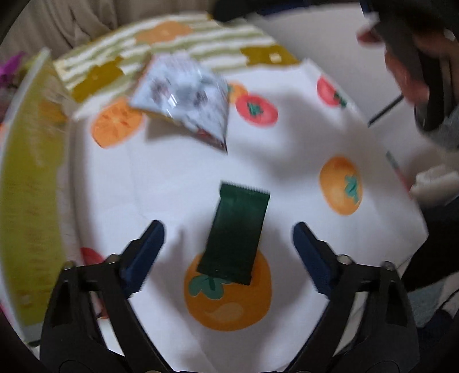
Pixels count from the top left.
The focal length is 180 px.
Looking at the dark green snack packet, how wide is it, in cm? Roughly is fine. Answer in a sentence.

To grasp the dark green snack packet, the gripper must open about 5 cm.

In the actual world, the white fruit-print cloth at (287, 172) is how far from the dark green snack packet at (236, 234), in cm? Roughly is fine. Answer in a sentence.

The white fruit-print cloth and the dark green snack packet sit about 9 cm from each other.

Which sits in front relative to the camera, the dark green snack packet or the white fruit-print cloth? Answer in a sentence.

Of the dark green snack packet and the white fruit-print cloth, the one in front from the camera's view is the dark green snack packet.

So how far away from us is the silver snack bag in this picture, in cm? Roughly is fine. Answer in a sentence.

The camera is separated from the silver snack bag by 16 cm.

